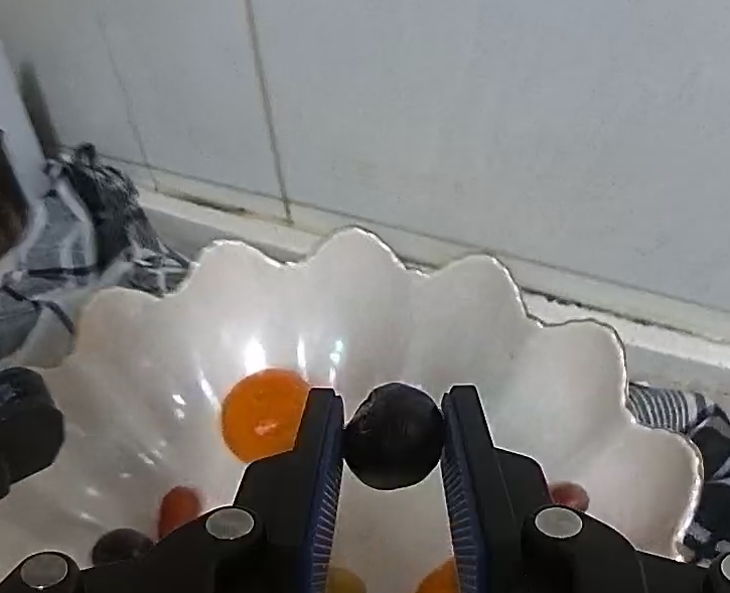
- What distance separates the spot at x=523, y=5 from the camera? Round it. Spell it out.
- Twenty centimetres
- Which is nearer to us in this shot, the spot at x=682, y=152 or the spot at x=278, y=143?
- The spot at x=682, y=152
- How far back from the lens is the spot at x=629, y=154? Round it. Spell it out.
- Twenty-two centimetres
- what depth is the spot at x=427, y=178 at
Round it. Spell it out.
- Twenty-eight centimetres
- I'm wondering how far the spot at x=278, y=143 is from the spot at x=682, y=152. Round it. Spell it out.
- Nineteen centimetres
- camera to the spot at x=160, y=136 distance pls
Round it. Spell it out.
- Thirty-four centimetres
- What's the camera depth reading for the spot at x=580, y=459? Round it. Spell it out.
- Twenty-three centimetres
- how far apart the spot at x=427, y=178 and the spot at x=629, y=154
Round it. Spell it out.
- Nine centimetres
